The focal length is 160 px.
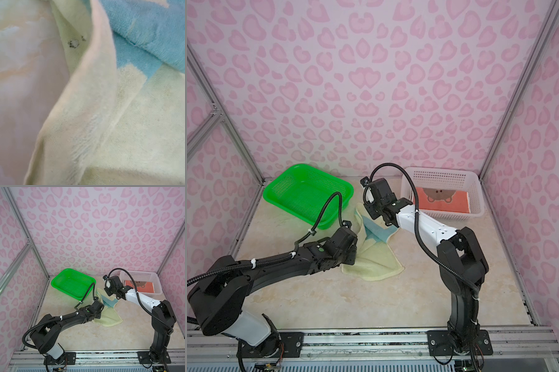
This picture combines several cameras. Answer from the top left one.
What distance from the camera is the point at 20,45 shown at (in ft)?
0.53

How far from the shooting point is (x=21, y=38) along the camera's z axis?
16.2 centimetres

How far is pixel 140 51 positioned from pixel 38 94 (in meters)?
0.10

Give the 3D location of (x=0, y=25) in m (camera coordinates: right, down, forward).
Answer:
(-0.096, -0.066, 0.160)

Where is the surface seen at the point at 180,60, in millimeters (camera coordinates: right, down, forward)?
(75, -26, 170)

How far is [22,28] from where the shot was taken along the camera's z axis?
0.540 feet

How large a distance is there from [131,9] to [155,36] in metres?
0.03

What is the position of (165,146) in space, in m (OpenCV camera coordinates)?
(0.068, 0.050, 0.175)

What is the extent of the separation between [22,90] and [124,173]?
0.399 feet

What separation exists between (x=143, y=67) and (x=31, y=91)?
11.1cm

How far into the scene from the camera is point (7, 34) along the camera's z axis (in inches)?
6.28

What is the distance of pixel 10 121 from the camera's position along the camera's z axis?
14.3 centimetres

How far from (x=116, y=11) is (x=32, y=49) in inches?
3.37

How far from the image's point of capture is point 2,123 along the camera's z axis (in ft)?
0.46

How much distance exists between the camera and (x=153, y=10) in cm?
17.4

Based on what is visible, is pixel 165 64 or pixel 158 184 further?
pixel 165 64

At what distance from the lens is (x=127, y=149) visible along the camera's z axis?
16.5 cm

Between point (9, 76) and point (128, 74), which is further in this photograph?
point (128, 74)

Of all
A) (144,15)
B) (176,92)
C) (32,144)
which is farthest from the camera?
(176,92)

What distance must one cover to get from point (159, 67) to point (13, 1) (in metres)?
0.17

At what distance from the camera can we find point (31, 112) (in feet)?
0.49

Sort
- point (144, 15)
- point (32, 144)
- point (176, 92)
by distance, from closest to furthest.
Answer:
1. point (32, 144)
2. point (144, 15)
3. point (176, 92)
